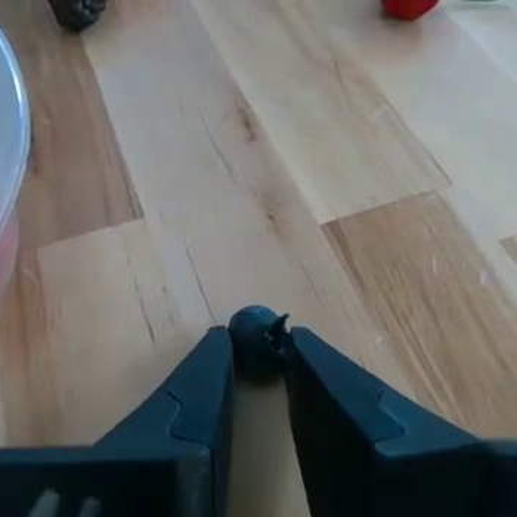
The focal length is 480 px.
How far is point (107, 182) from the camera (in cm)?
13.4
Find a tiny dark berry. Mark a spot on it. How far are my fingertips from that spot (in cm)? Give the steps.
Where the fingertips would meet: at (266, 350), depth: about 10.9 cm
Tiny dark berry: at (253, 325), depth: about 10.7 cm
Forward = object depth - fingertip depth = 10.7 - 10.9 = -0.2 cm
Right of the fingertips: about -0.3 cm
Down from the fingertips: about -0.6 cm
Total distance = sqrt(forward^2 + right^2 + down^2) = sqrt((-0.2)^2 + (-0.3)^2 + (-0.6)^2) = 0.7 cm
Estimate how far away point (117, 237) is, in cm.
12.5
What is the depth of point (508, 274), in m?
0.12
